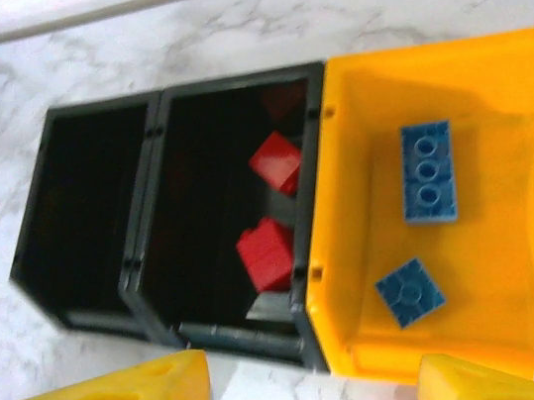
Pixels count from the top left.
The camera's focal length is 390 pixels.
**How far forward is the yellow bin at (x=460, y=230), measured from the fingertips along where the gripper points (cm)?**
Approx. 15.6 centimeters.

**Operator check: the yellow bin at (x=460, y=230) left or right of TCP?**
Going by the photo, right.

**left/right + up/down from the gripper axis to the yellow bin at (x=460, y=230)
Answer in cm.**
It's 9.3 centimeters to the right and 3.7 centimeters down in the gripper's frame.

